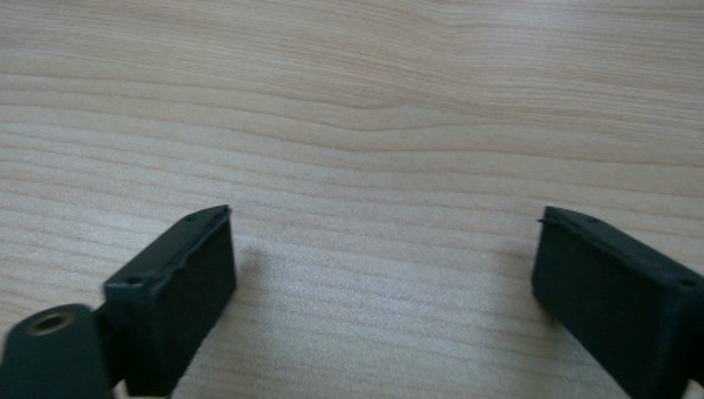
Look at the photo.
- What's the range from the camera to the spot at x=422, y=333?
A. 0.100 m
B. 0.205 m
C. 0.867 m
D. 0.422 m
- A
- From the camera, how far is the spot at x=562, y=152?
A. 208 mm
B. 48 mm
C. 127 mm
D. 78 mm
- C
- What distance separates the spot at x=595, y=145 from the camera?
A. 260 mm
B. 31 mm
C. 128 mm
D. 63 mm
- C
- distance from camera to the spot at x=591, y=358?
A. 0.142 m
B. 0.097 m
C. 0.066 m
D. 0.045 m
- B
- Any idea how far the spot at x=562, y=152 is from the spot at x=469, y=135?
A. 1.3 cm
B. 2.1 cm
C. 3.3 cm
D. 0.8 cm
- C
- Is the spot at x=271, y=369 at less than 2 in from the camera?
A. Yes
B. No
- B
